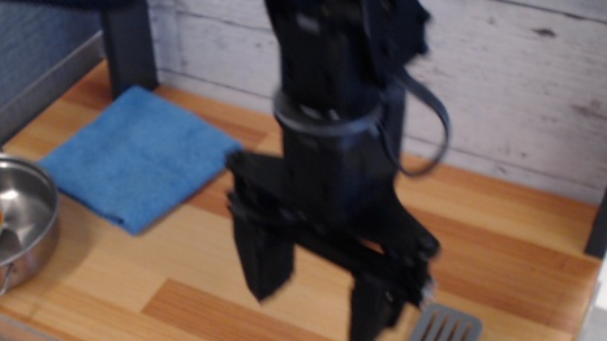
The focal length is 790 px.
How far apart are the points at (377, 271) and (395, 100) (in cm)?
6.5
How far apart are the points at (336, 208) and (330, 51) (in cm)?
6.5
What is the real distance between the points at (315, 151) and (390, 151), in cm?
3.9
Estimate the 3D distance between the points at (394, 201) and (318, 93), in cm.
6.2
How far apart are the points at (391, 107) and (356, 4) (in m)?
0.046
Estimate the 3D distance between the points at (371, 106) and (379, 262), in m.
0.062
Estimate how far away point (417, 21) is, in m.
0.272
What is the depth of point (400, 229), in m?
0.301
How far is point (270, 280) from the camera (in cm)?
36.7
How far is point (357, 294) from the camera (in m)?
0.314
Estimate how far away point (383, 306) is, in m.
0.310
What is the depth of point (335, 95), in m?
0.270
